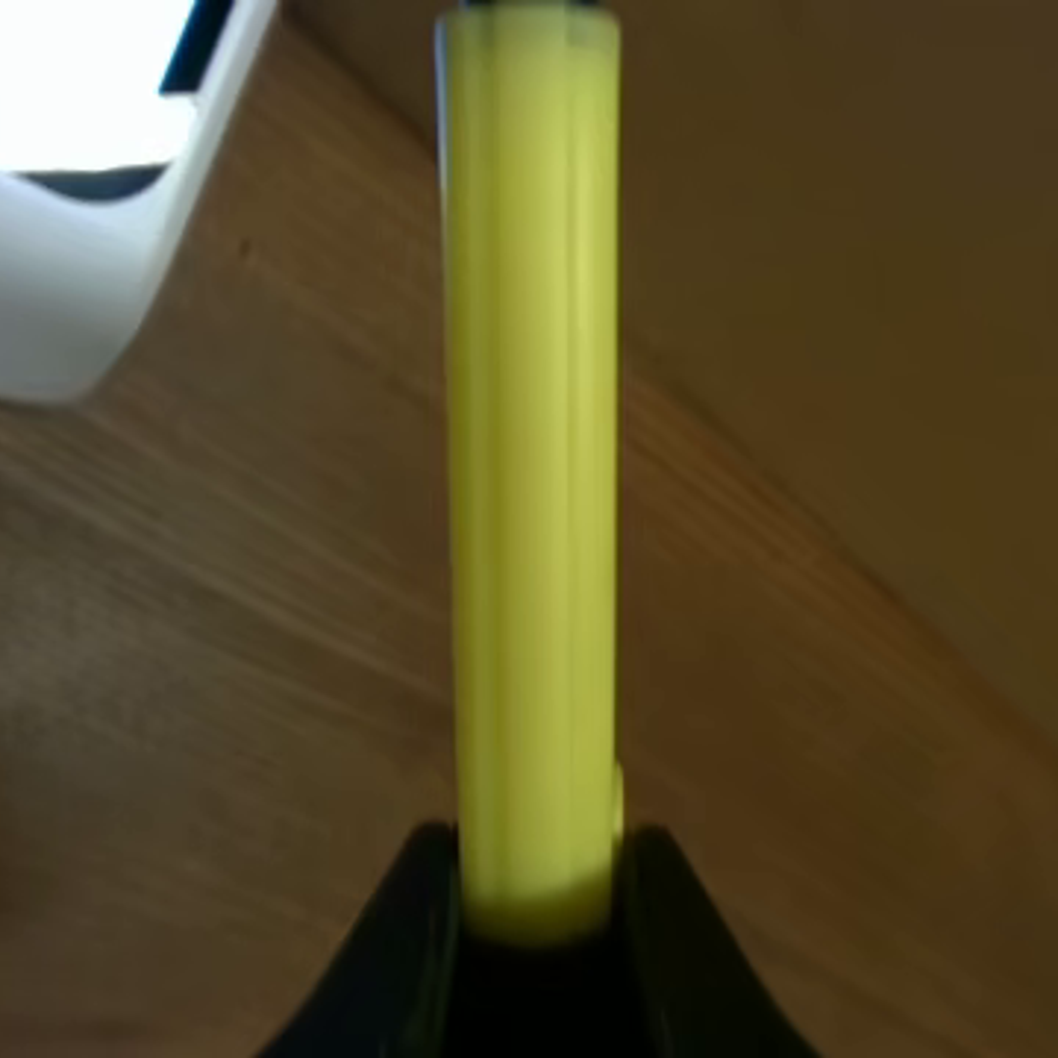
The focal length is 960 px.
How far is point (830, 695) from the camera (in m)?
0.39
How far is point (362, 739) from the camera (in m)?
0.26
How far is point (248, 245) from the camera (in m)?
0.26
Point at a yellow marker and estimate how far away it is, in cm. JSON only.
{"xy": [527, 54], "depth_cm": 6.1}
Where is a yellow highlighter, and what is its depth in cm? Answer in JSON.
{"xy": [542, 941], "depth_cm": 7.1}
